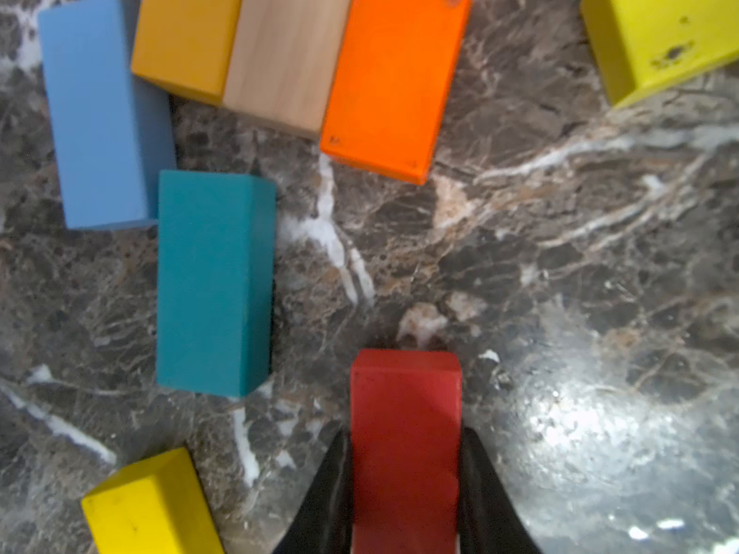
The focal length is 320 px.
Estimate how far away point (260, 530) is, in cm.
10.9
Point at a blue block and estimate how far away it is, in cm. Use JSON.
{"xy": [110, 114], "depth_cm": 9.1}
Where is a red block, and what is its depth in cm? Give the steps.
Position in the image: (403, 385)
Opposite edges: (352, 451), (458, 451)
Size in the image = 458 - 352 = 106 px
Actual size ≈ 2.8 cm
Distance from the camera = focal length * actual size / size in the image = 320 * 2.8 / 106 = 8.5 cm
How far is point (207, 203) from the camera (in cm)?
8.9
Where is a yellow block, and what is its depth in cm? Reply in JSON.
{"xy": [144, 510], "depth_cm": 9.7}
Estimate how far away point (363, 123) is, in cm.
8.2
